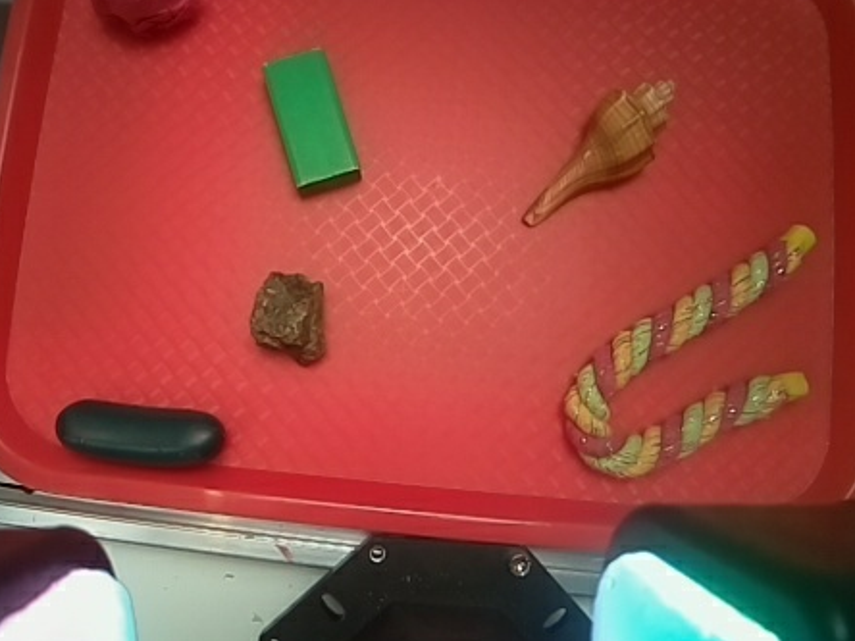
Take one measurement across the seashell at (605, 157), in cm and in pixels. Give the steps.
Physical size: about 2.8 cm
Endpoints: (581, 141), (633, 176)
Apparent size = sqrt((633 - 581)^2 + (176 - 141)^2) = 63 px
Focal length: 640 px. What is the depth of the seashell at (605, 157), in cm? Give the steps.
Depth = focal length * physical size / apparent size = 640 * 2.8 / 63 = 28.4 cm
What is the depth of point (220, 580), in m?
0.280
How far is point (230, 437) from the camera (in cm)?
28.0
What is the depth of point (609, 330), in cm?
28.0
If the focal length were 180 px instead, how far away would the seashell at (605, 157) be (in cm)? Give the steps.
Depth = focal length * physical size / apparent size = 180 * 2.8 / 63 = 8.0 cm
